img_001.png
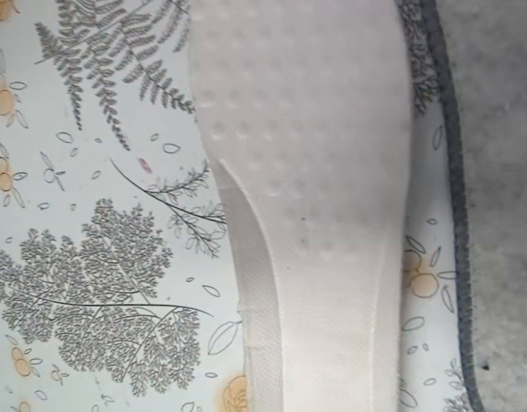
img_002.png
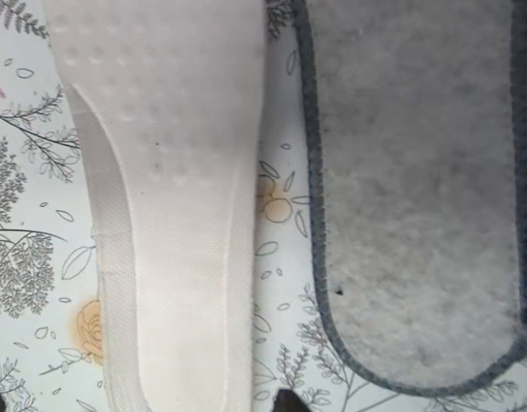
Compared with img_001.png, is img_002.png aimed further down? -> Yes
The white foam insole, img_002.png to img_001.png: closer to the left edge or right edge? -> Right edge
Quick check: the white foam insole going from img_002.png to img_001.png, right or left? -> Right
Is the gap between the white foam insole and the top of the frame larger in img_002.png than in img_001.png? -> No
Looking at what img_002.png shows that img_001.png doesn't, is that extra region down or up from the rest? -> Down
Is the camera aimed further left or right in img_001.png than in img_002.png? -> Left
